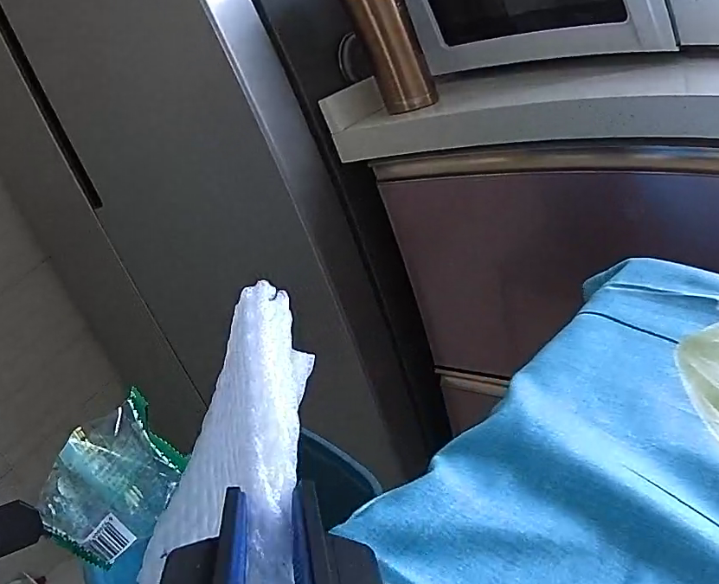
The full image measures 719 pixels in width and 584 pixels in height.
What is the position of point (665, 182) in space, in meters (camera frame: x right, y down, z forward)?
(0.297, -0.113, 0.445)

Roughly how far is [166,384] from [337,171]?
777 millimetres

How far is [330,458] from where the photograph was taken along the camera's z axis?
35.8cm

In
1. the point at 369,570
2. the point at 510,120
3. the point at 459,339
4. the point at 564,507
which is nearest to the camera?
the point at 369,570

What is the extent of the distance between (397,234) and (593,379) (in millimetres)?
448

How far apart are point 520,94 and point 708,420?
1.369ft

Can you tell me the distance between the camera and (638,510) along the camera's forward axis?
18.2cm

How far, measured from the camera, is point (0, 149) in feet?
3.300

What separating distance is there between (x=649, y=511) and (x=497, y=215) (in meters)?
0.441

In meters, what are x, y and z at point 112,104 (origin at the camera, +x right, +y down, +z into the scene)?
(-0.350, -0.292, 0.695)

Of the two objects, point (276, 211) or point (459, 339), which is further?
point (459, 339)

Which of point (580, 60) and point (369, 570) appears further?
point (580, 60)

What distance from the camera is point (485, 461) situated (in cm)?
23.5

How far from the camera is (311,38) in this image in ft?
2.085

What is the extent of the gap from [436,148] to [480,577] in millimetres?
479

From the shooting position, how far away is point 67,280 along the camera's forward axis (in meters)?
1.204

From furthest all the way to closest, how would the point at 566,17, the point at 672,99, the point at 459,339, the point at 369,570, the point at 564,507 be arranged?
the point at 459,339
the point at 566,17
the point at 672,99
the point at 564,507
the point at 369,570

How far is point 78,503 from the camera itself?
185 millimetres

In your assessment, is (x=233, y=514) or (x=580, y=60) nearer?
(x=233, y=514)

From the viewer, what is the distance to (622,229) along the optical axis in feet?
1.642

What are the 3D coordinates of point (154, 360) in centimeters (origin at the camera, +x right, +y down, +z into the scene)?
(-47.0, 15.2, 115.1)

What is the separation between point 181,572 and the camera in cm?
8.0

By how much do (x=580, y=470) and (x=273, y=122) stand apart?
0.507 m
